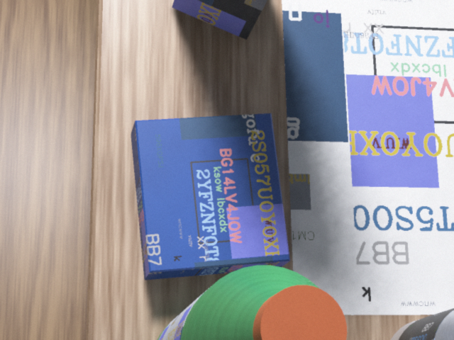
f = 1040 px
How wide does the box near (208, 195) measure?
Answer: 7 centimetres
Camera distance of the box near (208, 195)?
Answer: 53 centimetres
